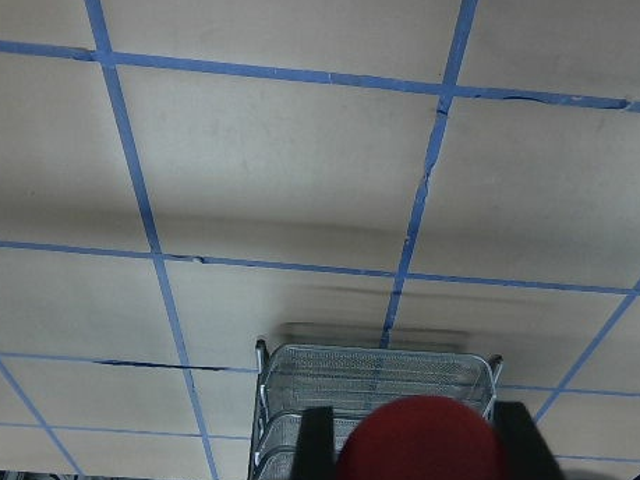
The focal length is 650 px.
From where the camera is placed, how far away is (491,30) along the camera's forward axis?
410 millimetres

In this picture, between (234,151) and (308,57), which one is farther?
(234,151)

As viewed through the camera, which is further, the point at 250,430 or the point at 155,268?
the point at 250,430

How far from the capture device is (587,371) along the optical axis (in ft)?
2.572

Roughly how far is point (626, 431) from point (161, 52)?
83.8cm

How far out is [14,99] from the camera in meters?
0.490

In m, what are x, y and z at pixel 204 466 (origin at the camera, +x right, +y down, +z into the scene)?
(-0.197, 0.388, 1.143)

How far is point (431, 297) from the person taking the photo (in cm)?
67.1

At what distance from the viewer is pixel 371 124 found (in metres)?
0.484

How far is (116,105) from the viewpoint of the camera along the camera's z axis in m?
0.487

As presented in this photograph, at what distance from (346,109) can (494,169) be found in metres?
0.133

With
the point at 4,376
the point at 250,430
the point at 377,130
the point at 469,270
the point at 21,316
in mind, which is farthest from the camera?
the point at 250,430

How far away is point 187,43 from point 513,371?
568 mm

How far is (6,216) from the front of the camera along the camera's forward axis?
0.604m

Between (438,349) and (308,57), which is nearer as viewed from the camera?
(308,57)

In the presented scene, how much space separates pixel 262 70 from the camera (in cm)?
45.1

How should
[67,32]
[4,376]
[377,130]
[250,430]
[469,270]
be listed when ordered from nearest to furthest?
[67,32]
[377,130]
[469,270]
[4,376]
[250,430]

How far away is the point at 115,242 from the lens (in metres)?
0.626

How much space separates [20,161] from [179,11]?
0.215 m

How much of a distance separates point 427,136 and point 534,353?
379 millimetres

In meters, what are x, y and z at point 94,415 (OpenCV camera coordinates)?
(-0.328, 0.254, 0.979)

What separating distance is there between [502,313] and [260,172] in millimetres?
317

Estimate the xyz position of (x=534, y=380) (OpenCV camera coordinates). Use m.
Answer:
(0.271, 0.177, 0.809)
